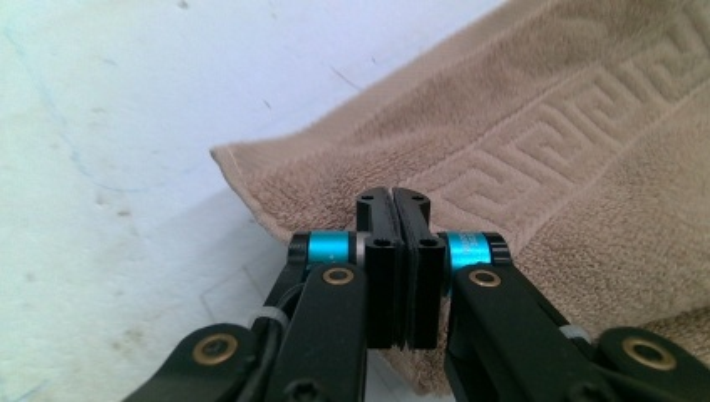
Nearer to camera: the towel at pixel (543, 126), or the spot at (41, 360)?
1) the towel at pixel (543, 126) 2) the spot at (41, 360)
2
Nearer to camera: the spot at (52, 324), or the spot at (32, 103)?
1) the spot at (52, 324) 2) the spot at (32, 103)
1
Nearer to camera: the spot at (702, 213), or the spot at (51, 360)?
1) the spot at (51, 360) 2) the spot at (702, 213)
1
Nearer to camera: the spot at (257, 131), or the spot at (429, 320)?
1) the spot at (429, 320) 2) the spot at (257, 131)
1
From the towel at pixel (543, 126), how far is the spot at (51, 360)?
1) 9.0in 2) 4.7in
1
